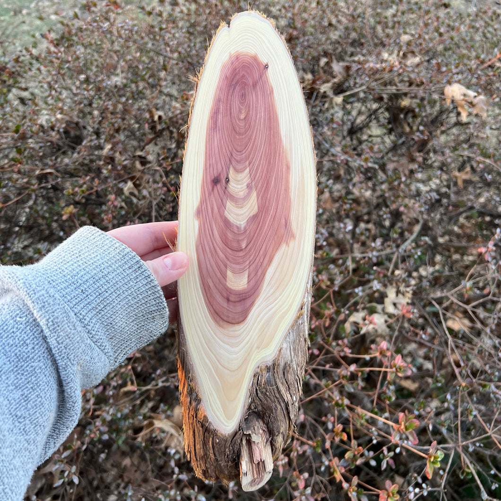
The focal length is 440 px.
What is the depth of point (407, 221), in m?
0.654
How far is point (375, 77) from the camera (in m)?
0.597
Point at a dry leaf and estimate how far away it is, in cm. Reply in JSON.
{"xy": [465, 99], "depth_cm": 55.1}
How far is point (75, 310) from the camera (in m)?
0.360
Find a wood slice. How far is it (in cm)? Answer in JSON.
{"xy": [244, 253], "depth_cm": 40.1}
